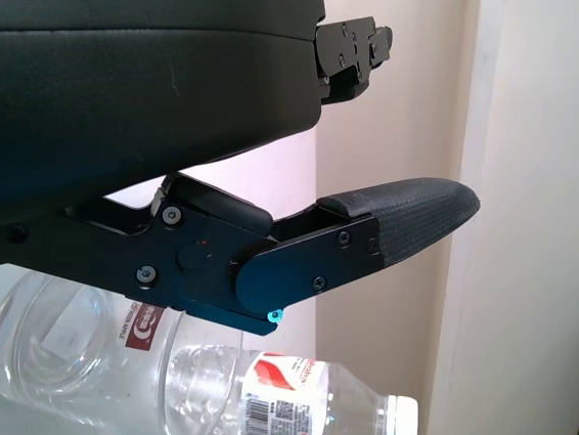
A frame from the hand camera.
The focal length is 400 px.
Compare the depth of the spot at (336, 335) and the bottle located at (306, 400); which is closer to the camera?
bottle located at (306, 400)
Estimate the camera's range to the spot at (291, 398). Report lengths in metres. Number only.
0.209
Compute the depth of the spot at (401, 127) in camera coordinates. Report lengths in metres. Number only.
0.581
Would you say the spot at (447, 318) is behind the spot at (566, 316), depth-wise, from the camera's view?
No.
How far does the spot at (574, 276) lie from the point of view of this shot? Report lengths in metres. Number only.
0.600
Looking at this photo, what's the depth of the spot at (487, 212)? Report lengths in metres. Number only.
0.591
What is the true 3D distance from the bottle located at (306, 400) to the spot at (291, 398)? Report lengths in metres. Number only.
0.009
